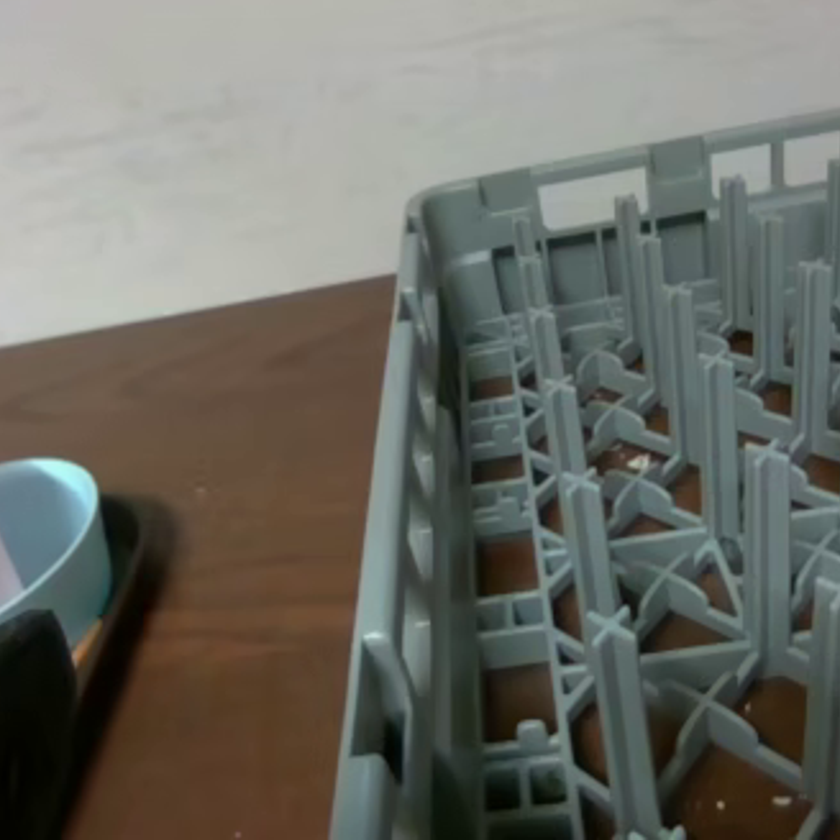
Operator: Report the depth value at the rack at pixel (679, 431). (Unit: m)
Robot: 0.354 m
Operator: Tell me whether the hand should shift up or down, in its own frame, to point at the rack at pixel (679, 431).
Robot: down
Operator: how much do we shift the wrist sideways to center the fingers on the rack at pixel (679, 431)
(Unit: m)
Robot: 0.090 m to the right
